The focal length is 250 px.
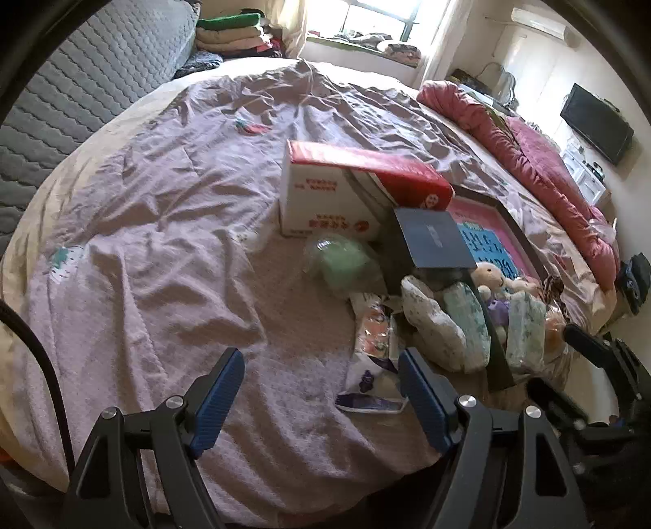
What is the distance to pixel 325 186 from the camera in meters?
0.210

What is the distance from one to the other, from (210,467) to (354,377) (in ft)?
0.396

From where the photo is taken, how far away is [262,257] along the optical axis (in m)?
0.218

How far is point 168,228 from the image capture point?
0.220 meters

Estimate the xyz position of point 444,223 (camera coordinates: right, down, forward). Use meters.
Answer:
(0.122, -0.062, 0.225)

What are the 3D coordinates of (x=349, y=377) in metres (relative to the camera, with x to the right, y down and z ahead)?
(0.019, 0.066, 0.170)

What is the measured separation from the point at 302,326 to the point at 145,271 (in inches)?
5.73

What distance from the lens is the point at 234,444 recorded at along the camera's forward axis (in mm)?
132

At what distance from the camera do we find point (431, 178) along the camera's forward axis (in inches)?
9.08

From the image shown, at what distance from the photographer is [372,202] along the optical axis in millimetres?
227

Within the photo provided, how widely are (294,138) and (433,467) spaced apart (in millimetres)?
489

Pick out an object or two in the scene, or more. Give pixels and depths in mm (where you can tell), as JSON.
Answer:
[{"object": "red duvet", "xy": [541, 163]}, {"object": "dark blue box", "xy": [431, 240], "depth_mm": 207}, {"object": "white patterned cloth", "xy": [431, 322], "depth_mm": 165}, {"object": "purple quilt", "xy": [163, 204], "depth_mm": 235}]

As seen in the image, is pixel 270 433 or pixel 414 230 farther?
pixel 414 230

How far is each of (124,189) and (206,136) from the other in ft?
0.581

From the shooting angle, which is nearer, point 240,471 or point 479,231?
point 240,471

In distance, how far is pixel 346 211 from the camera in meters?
0.233

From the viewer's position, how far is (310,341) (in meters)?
0.187

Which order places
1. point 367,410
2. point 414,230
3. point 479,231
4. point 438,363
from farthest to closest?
point 479,231
point 414,230
point 438,363
point 367,410
